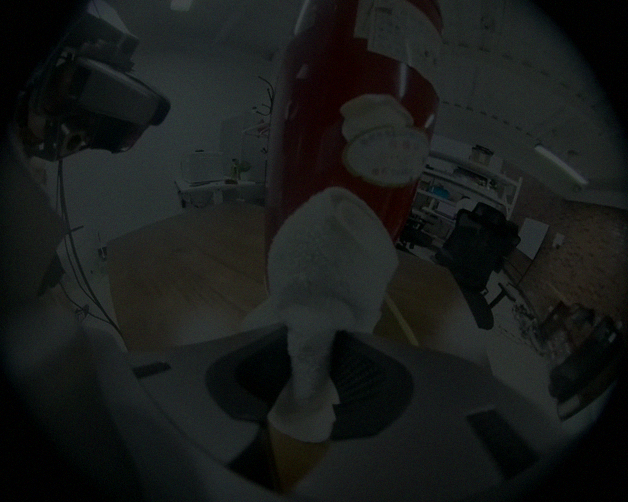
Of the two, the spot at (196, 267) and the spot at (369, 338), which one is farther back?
the spot at (196, 267)
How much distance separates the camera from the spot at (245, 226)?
~443 mm
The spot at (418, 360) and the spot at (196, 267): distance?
~351 mm
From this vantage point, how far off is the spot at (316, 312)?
~79 mm
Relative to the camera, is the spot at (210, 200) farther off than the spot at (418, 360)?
yep
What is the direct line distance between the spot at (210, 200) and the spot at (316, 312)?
~1553 mm
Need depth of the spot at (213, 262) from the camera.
~278 mm
